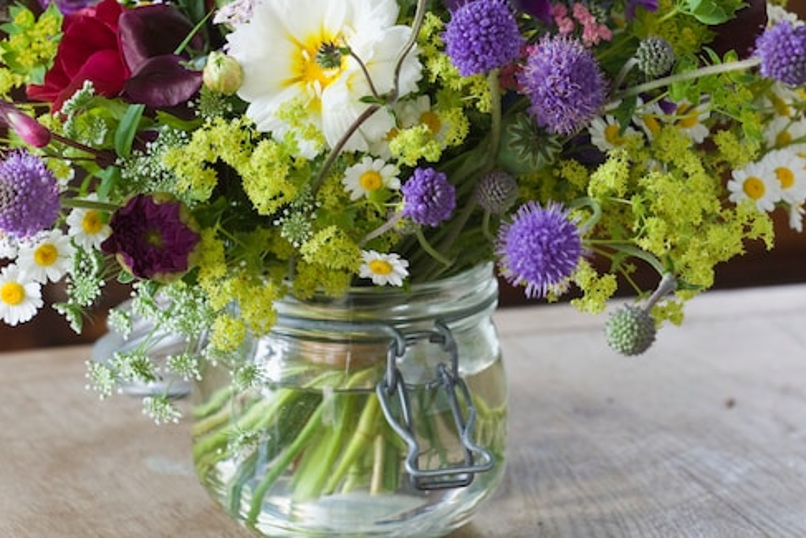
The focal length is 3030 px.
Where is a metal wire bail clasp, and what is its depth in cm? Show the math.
Location: (431, 399)
Opposite edges: (409, 333), (454, 487)
Apparent size = sqrt((454 - 409)^2 + (487 - 333)^2) = 160 px
Actual size: about 4.3 cm
Distance from the camera = focal length * actual size / apparent size = 3030 * 4.3 / 160 = 81.4 cm
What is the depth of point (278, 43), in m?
0.768
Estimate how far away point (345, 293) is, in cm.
80.3
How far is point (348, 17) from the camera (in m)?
0.764
